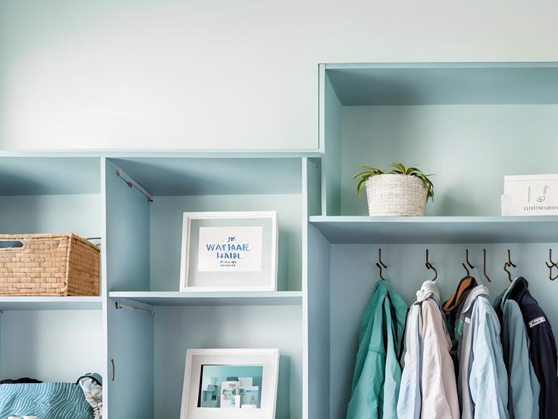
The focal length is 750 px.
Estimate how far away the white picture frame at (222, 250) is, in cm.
265.4
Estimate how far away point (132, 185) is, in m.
2.666
